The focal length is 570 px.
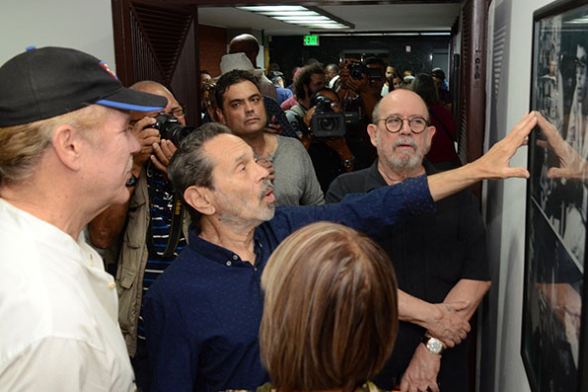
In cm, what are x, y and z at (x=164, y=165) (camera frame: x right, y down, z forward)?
(-47, -11, 207)

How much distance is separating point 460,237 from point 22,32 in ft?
10.1

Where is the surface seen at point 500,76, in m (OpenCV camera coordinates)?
(0.80, -0.46, 2.24)

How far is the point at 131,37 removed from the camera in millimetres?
3013

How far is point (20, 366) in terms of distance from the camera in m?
0.96

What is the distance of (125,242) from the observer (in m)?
2.06

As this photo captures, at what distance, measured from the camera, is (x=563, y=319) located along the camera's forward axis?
1.00 metres

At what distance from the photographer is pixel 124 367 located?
1.17 metres

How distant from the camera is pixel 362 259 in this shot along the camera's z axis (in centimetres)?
94

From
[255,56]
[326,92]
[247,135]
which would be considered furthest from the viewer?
[255,56]

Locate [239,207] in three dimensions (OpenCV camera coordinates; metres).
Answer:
(-0.16, 0.03, 1.63)

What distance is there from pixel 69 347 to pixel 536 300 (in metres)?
0.98

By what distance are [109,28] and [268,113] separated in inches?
50.8

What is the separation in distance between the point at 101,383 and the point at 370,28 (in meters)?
11.4

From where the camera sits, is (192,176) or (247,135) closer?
(192,176)

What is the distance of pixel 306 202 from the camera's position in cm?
261

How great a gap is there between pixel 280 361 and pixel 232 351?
1.95 feet

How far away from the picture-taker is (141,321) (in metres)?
2.06

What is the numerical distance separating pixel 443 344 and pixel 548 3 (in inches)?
45.1

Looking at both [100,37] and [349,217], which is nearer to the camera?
[349,217]

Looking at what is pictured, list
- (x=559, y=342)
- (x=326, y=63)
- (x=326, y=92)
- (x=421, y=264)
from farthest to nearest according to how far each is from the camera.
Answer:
(x=326, y=63)
(x=326, y=92)
(x=421, y=264)
(x=559, y=342)

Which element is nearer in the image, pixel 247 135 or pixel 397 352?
pixel 397 352

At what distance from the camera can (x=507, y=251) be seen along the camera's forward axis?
1.98 metres
